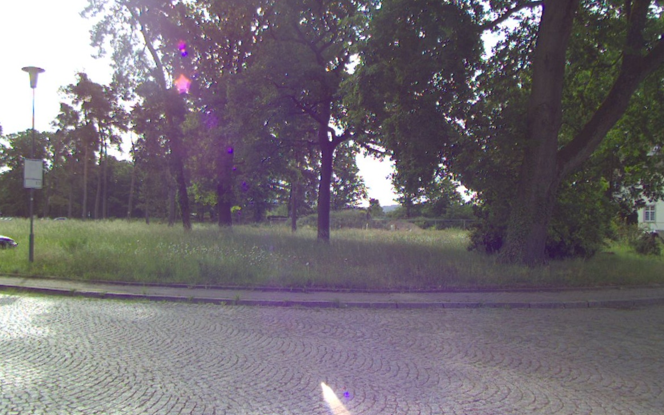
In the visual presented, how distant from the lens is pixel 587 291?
1327 cm

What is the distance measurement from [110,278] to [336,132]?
17.6 meters

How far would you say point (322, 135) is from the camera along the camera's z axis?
2870cm

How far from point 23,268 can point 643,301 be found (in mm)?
14443

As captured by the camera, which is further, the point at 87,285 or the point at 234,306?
the point at 87,285

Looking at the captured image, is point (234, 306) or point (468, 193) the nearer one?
point (234, 306)

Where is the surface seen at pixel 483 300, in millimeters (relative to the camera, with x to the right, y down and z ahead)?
(2982, 1800, 11766)

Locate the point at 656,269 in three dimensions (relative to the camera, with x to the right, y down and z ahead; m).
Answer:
(9.04, 1.69, 17.15)

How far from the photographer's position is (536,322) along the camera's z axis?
29.6 ft

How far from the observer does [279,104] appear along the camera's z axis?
1019 inches

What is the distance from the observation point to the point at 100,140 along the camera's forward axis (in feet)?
250

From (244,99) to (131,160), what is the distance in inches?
663

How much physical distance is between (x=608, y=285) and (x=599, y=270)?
1.63 m

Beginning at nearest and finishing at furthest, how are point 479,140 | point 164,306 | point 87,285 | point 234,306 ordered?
point 164,306 → point 234,306 → point 87,285 → point 479,140

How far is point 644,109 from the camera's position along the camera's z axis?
2192 centimetres

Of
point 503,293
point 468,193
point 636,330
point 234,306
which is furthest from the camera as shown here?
point 468,193

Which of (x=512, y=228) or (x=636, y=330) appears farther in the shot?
(x=512, y=228)

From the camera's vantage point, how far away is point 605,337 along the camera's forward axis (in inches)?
318

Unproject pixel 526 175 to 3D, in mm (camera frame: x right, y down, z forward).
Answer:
(5742, -910, 17804)

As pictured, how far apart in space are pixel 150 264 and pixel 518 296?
27.6ft

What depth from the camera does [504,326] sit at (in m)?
8.72

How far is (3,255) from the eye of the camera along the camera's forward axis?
1477 cm

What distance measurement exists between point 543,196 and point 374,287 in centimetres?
777
